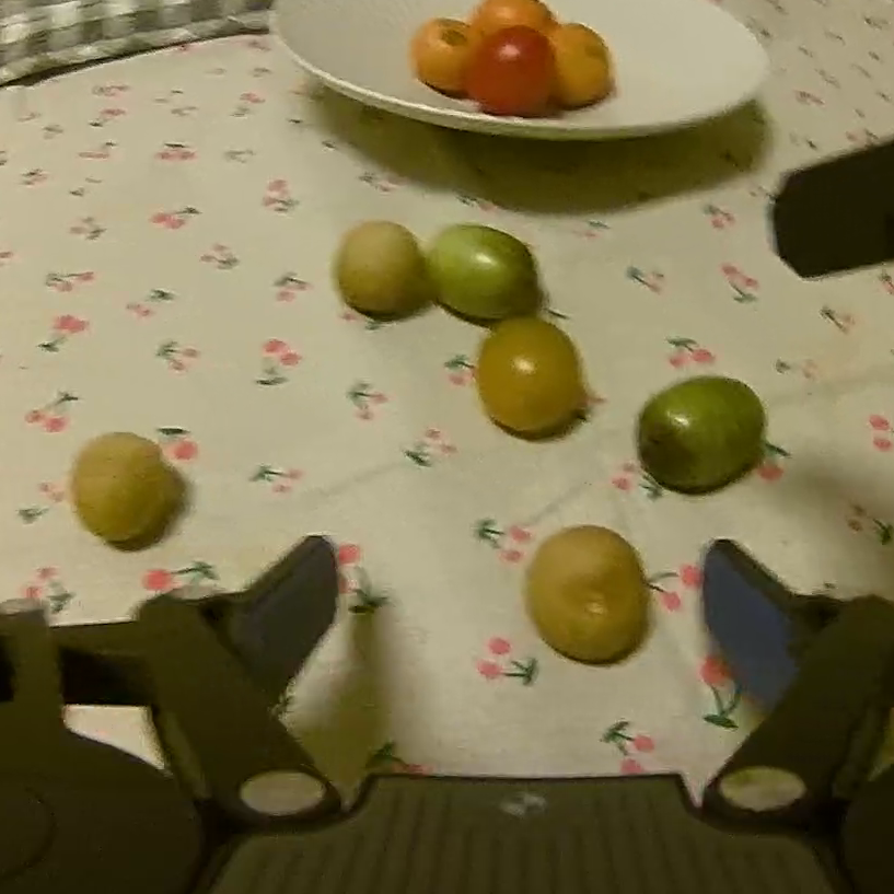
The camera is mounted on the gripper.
I need the actual distance from the red tomato at (510, 78) to the white ribbed plate at (686, 62), not the on-screen one.
Answer: 9.3 centimetres.
Which is the more distant of the white ribbed plate at (686, 62) and the tan round fruit at (583, 576)?
Answer: The white ribbed plate.
The tan round fruit at (583, 576) width?
Answer: 2.5 centimetres.
From this vantage point, how far off is the red tomato at (510, 78)?
Answer: 30.5 centimetres.
